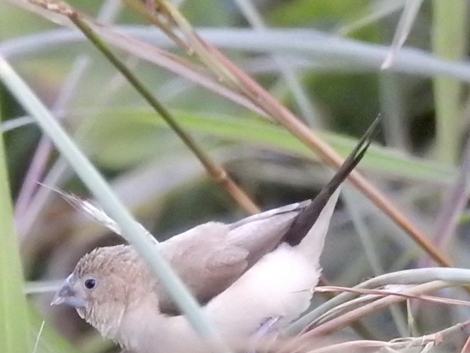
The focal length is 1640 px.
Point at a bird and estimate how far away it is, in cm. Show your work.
Location: (217, 278)
Endpoints: (100, 331), (377, 125)
Apparent size = sqrt((377 - 100)**2 + (331 - 125)**2) = 345 px
True size ~ 10.3 cm
Depth = focal length * true size / apparent size = 1640 * 10.3 / 345 = 49.0 cm
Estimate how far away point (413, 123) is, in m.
0.694
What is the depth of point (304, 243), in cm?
49.0
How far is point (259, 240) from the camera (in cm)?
49.4
